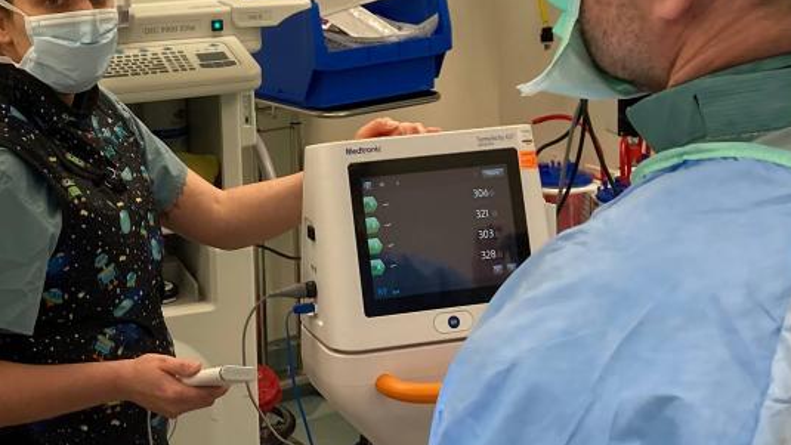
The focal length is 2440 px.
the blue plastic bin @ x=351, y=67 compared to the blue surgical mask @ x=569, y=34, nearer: blue surgical mask
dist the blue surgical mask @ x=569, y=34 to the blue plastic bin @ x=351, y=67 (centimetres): 192.5
